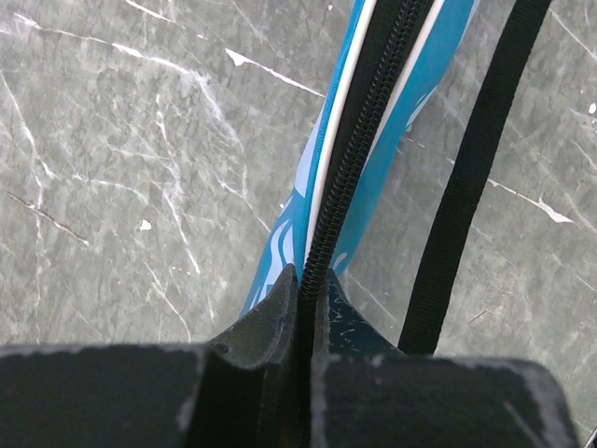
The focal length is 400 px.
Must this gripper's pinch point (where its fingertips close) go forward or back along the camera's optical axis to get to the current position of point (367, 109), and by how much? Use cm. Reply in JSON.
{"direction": "back", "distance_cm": 4.2}

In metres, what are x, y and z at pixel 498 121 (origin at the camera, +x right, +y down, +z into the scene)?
(0.162, -0.083, 0.312)

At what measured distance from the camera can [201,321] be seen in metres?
0.389

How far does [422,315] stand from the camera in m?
0.338

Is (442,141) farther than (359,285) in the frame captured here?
No

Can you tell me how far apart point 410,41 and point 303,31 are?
0.267 meters

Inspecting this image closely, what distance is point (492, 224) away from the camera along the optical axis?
0.320 meters

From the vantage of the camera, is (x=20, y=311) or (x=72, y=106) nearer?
(x=72, y=106)

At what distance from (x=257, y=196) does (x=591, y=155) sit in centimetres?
27.8

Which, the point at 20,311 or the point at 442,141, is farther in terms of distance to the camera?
the point at 20,311

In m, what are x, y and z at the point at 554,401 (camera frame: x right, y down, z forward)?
(0.021, 0.014, 0.030)

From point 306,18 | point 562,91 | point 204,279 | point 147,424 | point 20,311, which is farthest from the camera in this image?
point 20,311

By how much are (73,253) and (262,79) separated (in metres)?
0.255

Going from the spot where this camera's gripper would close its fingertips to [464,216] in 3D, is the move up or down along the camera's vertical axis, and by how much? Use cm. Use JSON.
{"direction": "up", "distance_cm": 2.5}

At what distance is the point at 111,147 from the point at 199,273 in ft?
0.486

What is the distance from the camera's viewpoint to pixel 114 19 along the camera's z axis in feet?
1.274

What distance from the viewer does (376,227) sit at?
1.126 ft

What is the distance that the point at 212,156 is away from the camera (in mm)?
375

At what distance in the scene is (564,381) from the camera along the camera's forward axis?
314mm

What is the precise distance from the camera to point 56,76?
40.7cm

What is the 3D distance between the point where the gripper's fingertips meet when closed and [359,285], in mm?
209

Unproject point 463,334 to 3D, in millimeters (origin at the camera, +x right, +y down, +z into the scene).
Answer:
(141, 94, 332)

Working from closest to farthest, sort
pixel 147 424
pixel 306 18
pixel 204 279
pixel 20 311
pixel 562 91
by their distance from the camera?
1. pixel 147 424
2. pixel 562 91
3. pixel 306 18
4. pixel 204 279
5. pixel 20 311

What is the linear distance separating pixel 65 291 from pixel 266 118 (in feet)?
0.883

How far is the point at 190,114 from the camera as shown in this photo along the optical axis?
0.377m

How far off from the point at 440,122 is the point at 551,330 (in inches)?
7.68

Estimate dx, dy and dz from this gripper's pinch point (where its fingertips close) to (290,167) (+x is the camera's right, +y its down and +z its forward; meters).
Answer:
(-0.012, -0.068, 0.208)
